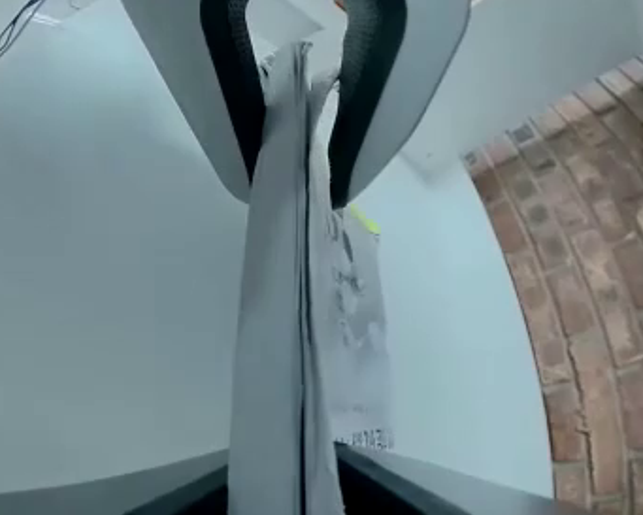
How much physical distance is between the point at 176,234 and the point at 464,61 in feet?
1.606

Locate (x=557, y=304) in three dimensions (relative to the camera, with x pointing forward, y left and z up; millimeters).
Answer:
(393, -390, -64)

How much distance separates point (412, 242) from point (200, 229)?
0.260 meters

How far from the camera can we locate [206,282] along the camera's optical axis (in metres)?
0.138

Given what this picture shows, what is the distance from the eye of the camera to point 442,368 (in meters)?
0.243

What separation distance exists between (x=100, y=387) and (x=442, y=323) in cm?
29.2

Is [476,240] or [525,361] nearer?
[525,361]

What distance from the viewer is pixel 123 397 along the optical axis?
8.9 centimetres

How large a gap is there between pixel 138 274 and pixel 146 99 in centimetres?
14.1

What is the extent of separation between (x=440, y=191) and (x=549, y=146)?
25.1cm

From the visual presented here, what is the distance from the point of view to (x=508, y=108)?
450 millimetres

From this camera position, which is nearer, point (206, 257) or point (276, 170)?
point (276, 170)

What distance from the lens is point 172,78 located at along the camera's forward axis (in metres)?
0.071

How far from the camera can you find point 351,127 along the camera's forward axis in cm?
8.9

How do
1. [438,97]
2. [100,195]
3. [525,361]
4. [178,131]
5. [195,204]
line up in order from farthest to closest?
[438,97], [525,361], [178,131], [195,204], [100,195]

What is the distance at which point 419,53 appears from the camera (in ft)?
0.240

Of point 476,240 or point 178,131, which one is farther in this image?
point 476,240

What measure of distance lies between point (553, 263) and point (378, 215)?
0.354 metres

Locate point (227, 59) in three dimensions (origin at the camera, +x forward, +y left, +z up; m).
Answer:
(0.071, 0.025, 0.057)

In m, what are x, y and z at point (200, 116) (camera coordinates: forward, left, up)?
(0.080, 0.036, 0.044)

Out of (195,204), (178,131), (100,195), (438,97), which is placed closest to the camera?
(100,195)

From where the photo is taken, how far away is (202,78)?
0.071 meters

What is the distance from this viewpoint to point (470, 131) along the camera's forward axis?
0.493 m
